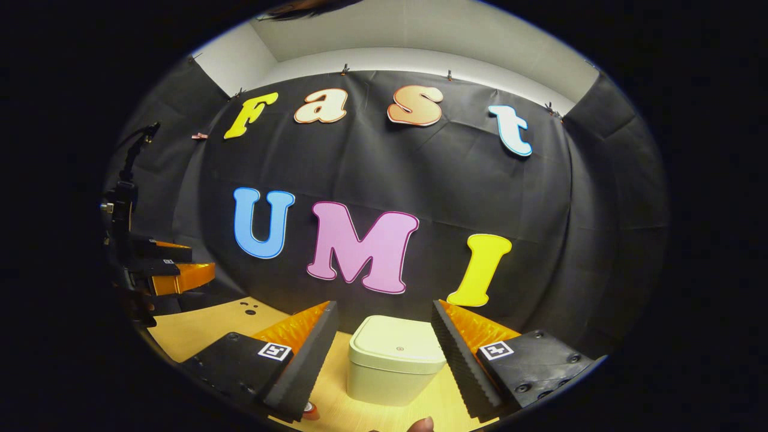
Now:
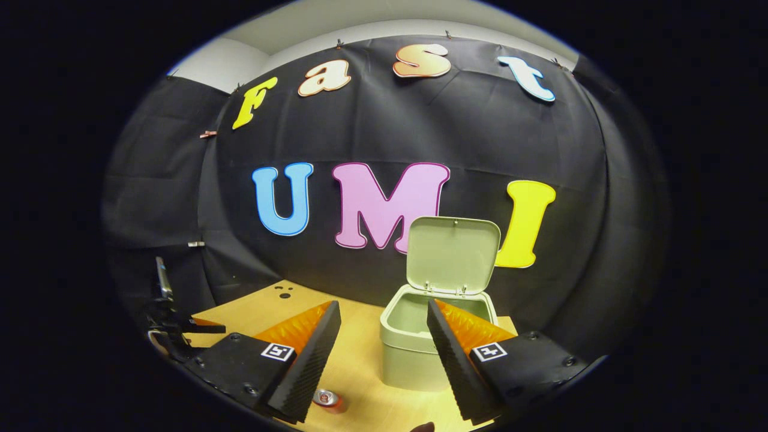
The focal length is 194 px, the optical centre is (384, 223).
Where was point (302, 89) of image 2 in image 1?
[298, 114]
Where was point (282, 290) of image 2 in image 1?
[248, 307]
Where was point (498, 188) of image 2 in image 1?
[460, 239]
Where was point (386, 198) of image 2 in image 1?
[359, 239]
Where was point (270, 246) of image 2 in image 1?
[240, 264]
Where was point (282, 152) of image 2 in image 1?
[267, 176]
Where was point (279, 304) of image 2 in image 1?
[244, 319]
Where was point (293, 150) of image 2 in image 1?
[278, 177]
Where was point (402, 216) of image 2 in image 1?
[371, 257]
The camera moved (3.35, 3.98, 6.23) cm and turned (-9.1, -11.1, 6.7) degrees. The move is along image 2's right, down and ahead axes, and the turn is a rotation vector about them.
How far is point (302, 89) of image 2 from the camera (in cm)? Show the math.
Match in image 1: (298, 114)
Lens distortion: too large to triangulate
Depth by eye ≈ 52.9 cm
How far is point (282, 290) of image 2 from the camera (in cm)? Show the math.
Match in image 1: (248, 307)
Lens distortion: too large to triangulate
Depth by eye ≈ 80.7 cm
